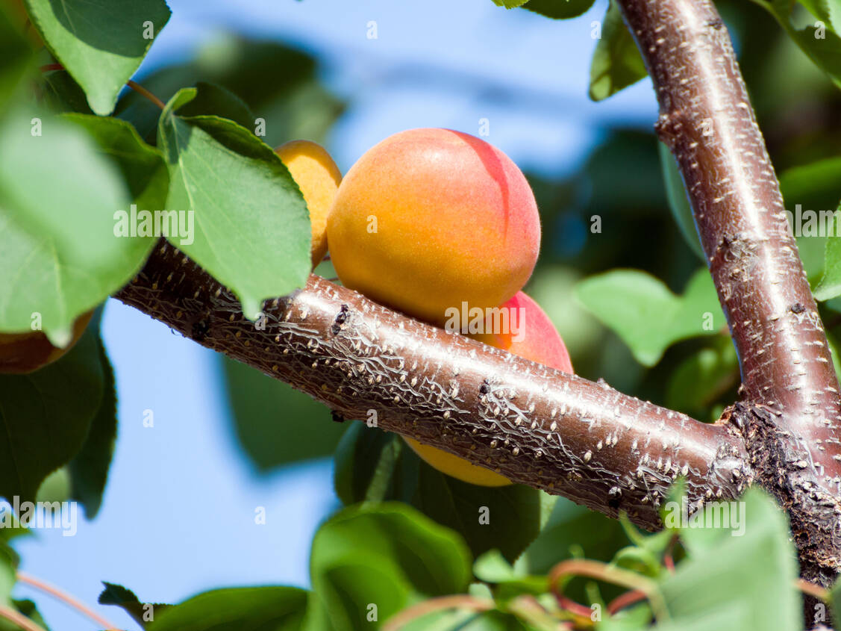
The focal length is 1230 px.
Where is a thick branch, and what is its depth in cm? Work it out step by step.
Pixel: (456, 393)
Edge pixels: (131, 286), (737, 490)
Size in the image = sqrt((737 - 131)^2 + (490 - 286)^2) = 639 px
True size ≈ 14.2 cm
Depth = focal length * true size / size in the image = 1230 * 14.2 / 639 = 27.3 cm
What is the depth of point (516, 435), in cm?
27.3
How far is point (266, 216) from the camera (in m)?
0.246
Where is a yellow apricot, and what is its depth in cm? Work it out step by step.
Pixel: (433, 225)
Edge pixels: (329, 220), (539, 228)
Size in the image = sqrt((539 - 329)^2 + (228 - 220)^2) = 210 px
True size ≈ 4.7 cm
Depth = focal length * true size / size in the image = 1230 * 4.7 / 210 = 27.5 cm
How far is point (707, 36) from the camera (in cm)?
31.8
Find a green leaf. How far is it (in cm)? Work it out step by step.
Pixel: (236, 207)
Edge pixels: (174, 97), (284, 293)
Size in the image = sqrt((284 - 174)^2 + (293 - 97)^2) = 225 px
True size ≈ 4.5 cm
Depth = focal length * true size / size in the image = 1230 * 4.5 / 225 = 24.6 cm
